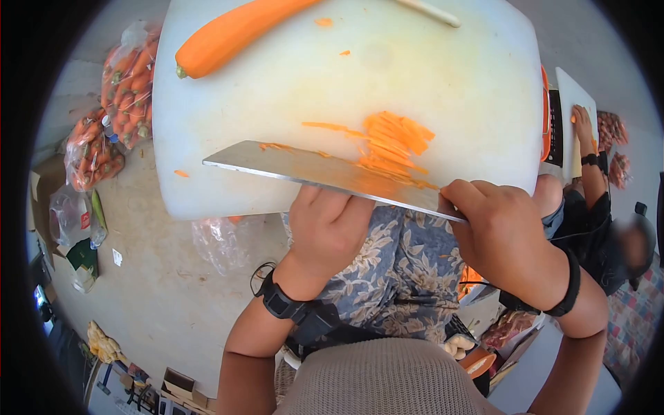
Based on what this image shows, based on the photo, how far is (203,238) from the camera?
40.9 cm

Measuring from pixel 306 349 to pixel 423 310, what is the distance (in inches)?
8.66

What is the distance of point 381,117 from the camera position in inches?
7.22

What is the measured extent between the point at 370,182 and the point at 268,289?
164 mm

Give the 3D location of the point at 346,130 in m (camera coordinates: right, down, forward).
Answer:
(-0.004, -0.084, 0.189)

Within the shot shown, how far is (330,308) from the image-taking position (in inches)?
9.19

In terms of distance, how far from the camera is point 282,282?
22.1cm

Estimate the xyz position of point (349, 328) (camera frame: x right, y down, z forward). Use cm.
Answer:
(-0.3, 17.0, 30.1)

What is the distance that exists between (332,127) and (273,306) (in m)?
0.203

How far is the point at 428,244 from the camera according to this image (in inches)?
12.22

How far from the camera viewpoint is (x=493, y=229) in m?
0.119

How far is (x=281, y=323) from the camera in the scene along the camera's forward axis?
0.239m

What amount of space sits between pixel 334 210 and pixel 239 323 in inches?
8.76

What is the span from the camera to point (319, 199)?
0.165 metres

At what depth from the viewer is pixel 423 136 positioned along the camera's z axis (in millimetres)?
200

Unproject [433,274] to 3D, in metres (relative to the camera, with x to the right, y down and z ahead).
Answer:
(0.133, 0.089, 0.319)
